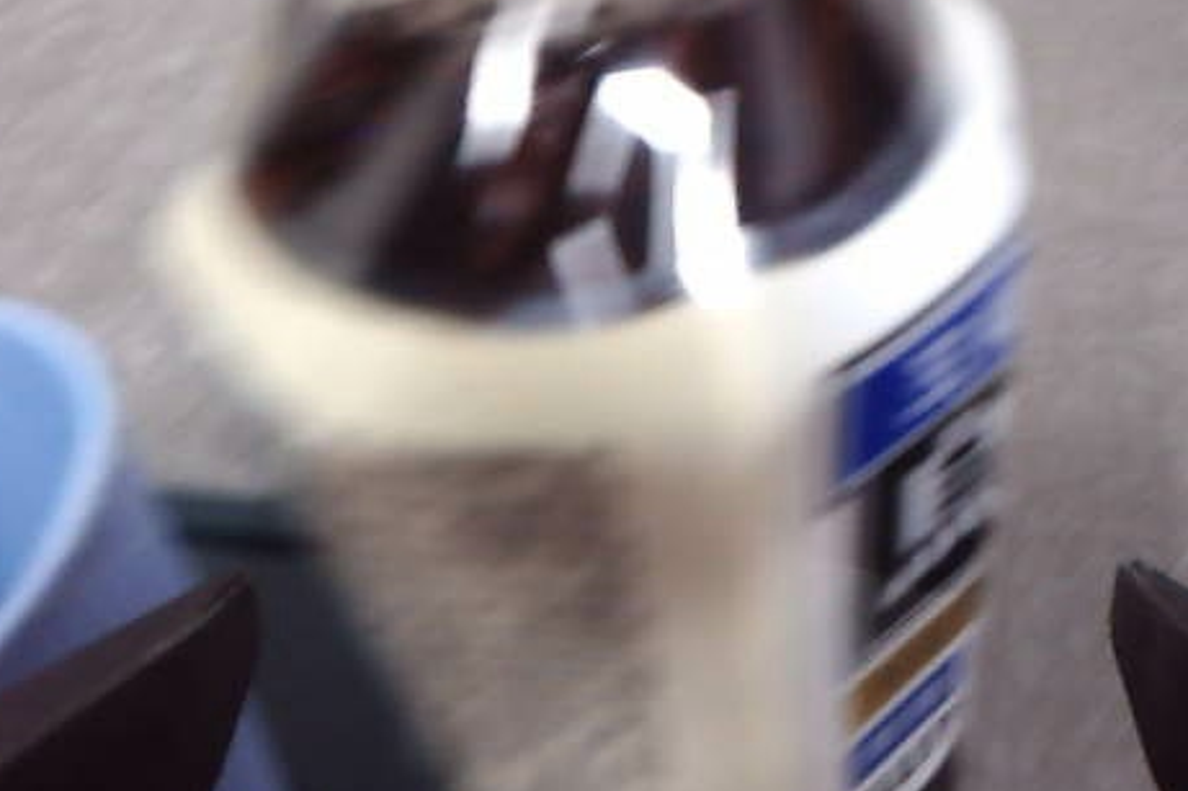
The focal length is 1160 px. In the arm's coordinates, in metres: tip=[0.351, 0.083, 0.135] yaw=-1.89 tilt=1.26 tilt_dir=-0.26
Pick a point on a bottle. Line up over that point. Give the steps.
Bottle: pixel (640, 405)
Going straight down, the gripper lands at: (692, 605)
Offset right in the image ~ 0.006 m (as if seen from straight overhead; perspective puts the point's pixel left of the landing spot)
Offset up in the image ~ -0.030 m (as if seen from straight overhead; perspective puts the point's pixel above the landing spot)
Image right, in the arm's axes = (cos(yaw), sin(yaw)) = (cos(-1.89), sin(-1.89)) = (-0.314, -0.949)
Image up, in the arm's axes = (-sin(yaw), cos(yaw)) = (0.949, -0.314)
Move = offset right * image right + offset up * image up = 0.006 * (-0.314, -0.949) + (-0.030) * (0.949, -0.314) = (-0.030, 0.004) m
New position = tip + move = (0.351, 0.083) + (-0.030, 0.004) = (0.321, 0.087) m
Length of the move = sqrt((-0.030)**2 + 0.004**2) = 0.030 m
Already lined up (within 0.02 m)? 0.030 >= 0.02, so no
